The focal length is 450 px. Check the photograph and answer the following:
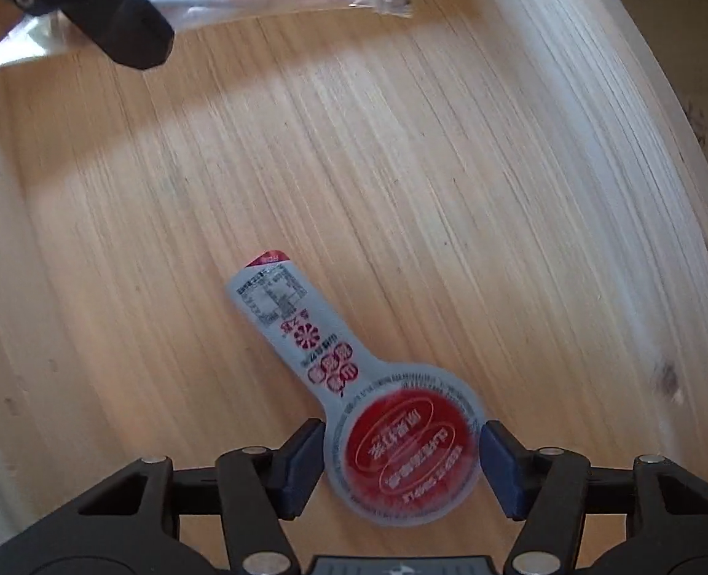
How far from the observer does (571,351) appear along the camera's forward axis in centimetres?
17.4

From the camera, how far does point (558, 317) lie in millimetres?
174

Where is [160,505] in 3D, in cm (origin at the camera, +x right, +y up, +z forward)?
(-3.4, -3.7, 6.8)

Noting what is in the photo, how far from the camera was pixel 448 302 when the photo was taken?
0.565 feet

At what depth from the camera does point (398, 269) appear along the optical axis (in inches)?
6.75

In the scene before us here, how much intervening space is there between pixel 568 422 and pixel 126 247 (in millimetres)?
192

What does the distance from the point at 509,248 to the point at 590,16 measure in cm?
10.4

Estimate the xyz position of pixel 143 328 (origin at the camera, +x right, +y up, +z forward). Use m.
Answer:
(-0.079, -0.014, 0.158)

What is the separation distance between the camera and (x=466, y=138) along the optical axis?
0.571ft

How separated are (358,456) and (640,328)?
14.4 cm

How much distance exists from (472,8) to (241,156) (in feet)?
0.405

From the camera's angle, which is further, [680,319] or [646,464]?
[680,319]

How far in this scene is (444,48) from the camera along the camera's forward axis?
176mm

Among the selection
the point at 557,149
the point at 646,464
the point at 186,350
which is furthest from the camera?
the point at 557,149

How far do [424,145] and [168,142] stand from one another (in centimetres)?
10.0

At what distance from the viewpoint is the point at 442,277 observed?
0.173 meters

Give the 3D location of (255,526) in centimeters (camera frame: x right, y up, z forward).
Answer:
(-1.7, -3.8, 6.6)

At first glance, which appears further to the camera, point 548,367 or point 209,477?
point 548,367

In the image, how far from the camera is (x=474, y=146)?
0.571 ft

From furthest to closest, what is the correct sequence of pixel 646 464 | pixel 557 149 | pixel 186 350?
pixel 557 149 → pixel 186 350 → pixel 646 464

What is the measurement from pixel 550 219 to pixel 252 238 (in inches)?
4.68

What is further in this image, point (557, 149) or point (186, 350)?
point (557, 149)

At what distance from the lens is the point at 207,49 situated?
6.58 inches
